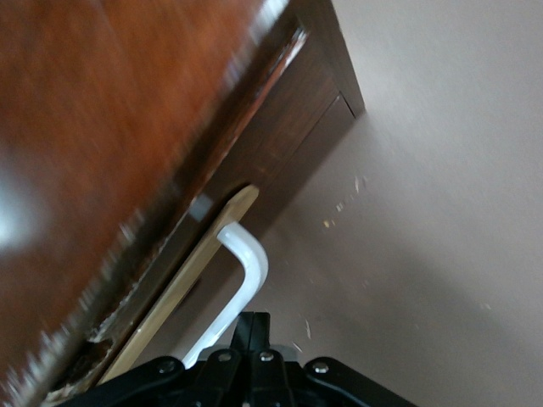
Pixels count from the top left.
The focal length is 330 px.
**Depth of the spot at (297,133) from the viewer? Spell it out.**
Six inches

**How far away from the viewer does the spot at (125,392) sit? Spell it out.**
Four inches

**Work out how far the spot at (506,43) is from the camera's viewpoint. Spell it out.**
Nine inches

**The spot at (170,228) to the spot at (125,392), how far? Spell it out.**
Two inches

